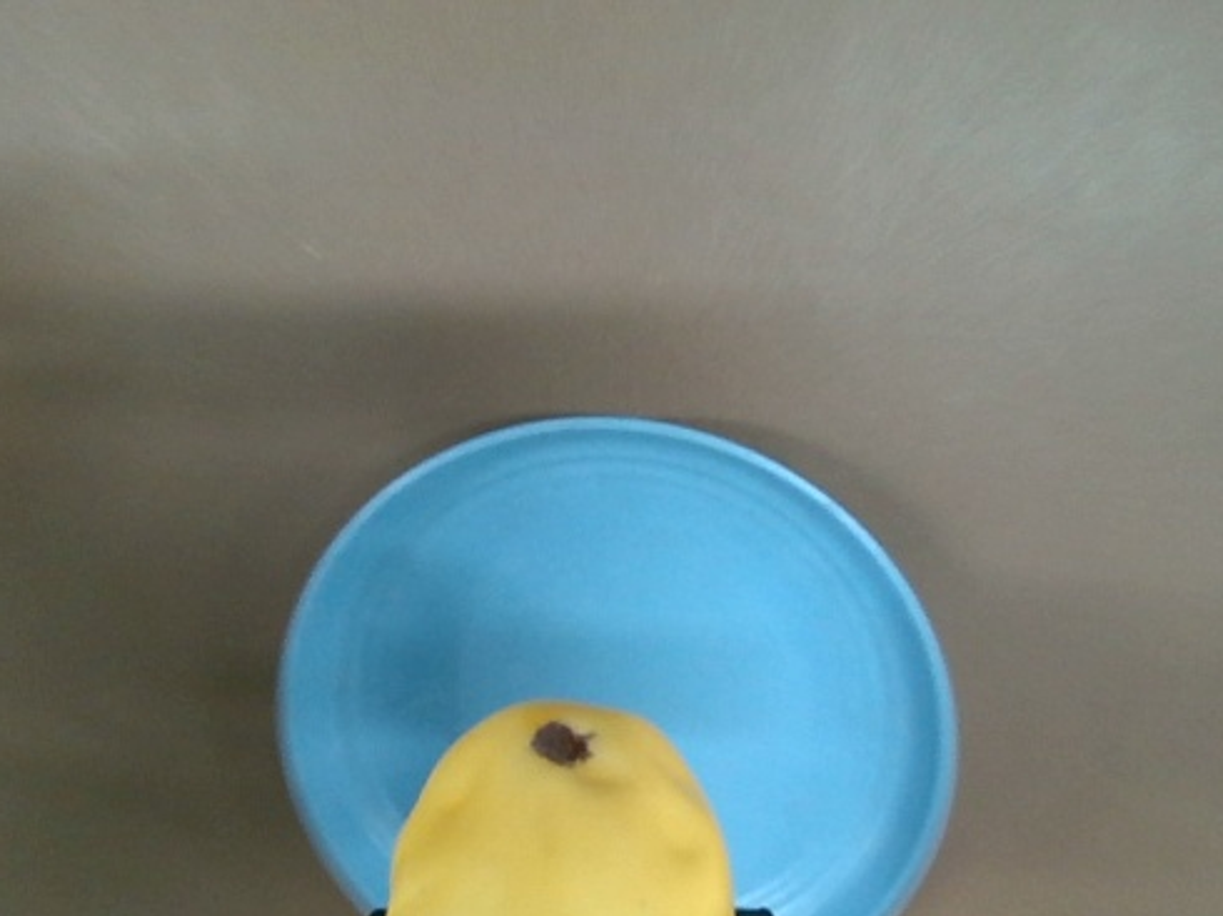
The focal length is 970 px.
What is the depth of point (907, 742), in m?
0.279
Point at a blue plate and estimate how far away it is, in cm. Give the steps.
Pixel: (647, 567)
Edges: (292, 626), (955, 743)
Size in the image = √((955 - 292)² + (743 - 626)²) = 673 px
Physical size ≈ 19.4 cm
Distance from the camera = focal length × physical size / size in the image = 970 × 19.4 / 673 = 28.0 cm
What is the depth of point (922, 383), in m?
0.262
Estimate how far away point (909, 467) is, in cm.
27.1
